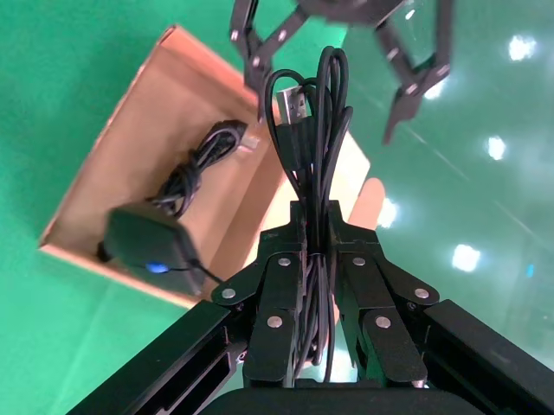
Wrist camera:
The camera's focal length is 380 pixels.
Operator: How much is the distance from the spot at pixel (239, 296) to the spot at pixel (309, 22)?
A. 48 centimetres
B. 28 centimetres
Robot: A. 48 centimetres
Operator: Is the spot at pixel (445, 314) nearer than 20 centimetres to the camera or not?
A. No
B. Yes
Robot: B. Yes
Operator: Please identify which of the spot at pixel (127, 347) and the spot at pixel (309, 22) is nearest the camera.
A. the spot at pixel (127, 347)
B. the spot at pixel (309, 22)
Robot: A. the spot at pixel (127, 347)
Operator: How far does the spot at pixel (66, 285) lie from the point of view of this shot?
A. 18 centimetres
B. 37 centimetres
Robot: B. 37 centimetres
